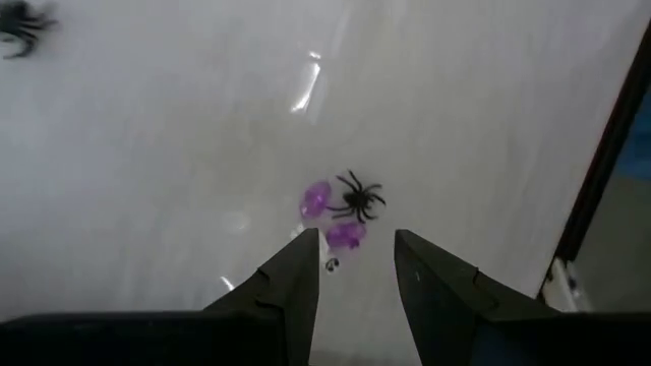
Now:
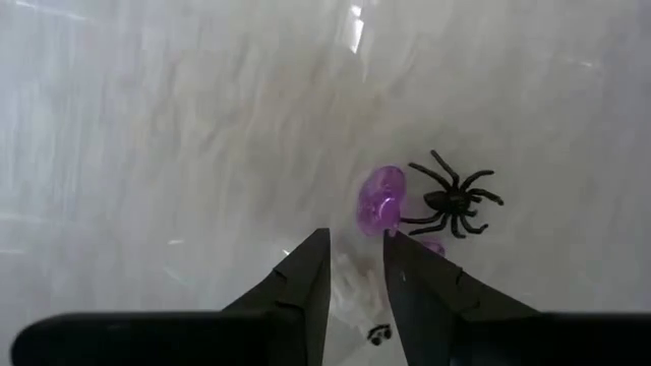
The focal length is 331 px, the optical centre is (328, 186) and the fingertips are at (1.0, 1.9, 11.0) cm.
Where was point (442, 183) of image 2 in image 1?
[353, 189]
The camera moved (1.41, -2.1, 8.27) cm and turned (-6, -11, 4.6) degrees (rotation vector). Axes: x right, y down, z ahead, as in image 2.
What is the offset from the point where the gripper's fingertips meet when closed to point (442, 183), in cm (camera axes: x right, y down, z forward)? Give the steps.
Match in image 1: (353, 189)
Lens distortion: small
Without the rotation = (353, 189) rotated by (6, 11, -4.6) degrees = (418, 149)
Disparity in y = 149 − 183 = -34 px
Pixels from centre = 149 − 186 = -37 px
Depth = (focal length × move down − pixels from centre × move ahead) / disparity = (331 × (-2.1) − (-37) × 8.27) / (-34) = (-695.1 − (-305.99)) / (-34) = -389.11 / (-34) = 11.4 cm
Right of the camera = (x − centre x) × depth / focal length = (442 − 328) × 11.4 / 331 = 3.9 cm
Down from the camera = (y − centre y) × depth / focal length = (183 − 186) × 11.4 / 331 = -0.1 cm
Offset = (right, down, depth) − fingertips = (3.9, -0.1, 11.4) − (1.0, 1.9, 11.0) = (2.9, -2.0, 0.4) cm
Is that point where the fingertips would close? maybe
